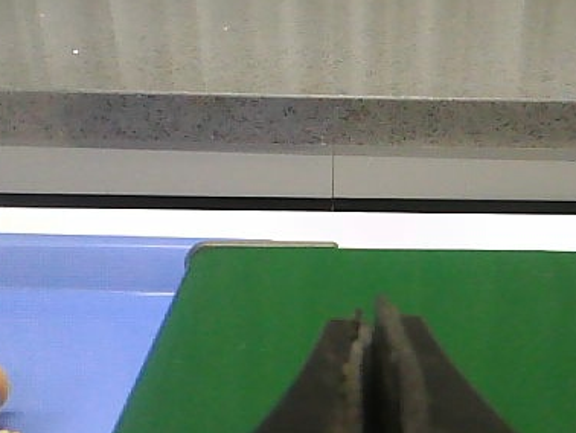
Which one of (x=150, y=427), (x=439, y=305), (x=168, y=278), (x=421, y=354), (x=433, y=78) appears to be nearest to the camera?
(x=421, y=354)

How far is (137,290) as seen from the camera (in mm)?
491

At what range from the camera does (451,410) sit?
3.34 inches

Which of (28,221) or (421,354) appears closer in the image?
(421,354)

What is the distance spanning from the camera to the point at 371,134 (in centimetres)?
56.0

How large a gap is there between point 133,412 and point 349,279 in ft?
0.406

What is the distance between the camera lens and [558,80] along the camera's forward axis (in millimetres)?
570

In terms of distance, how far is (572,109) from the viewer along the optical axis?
1.739 ft

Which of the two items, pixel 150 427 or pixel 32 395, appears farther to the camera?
pixel 32 395

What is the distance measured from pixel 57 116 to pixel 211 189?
0.414 feet

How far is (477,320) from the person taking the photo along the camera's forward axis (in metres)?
0.332

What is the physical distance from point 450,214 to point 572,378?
287 millimetres

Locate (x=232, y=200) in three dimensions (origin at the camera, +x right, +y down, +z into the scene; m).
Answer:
(-0.045, -0.013, 0.614)

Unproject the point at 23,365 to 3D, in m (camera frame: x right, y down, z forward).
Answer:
(-0.144, 0.081, 0.434)

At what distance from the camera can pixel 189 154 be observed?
597 millimetres

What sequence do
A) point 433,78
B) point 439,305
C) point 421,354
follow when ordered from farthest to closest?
1. point 433,78
2. point 439,305
3. point 421,354

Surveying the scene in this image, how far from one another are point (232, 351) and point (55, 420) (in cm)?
12.6

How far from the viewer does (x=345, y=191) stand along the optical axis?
599mm

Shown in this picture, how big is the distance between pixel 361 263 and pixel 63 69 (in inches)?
14.12

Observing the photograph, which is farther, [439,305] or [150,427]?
[439,305]

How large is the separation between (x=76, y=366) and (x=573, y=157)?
1.229 feet

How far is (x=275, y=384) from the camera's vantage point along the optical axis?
0.301m

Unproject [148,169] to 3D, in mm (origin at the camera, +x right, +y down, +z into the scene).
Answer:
(-110, -37, 609)
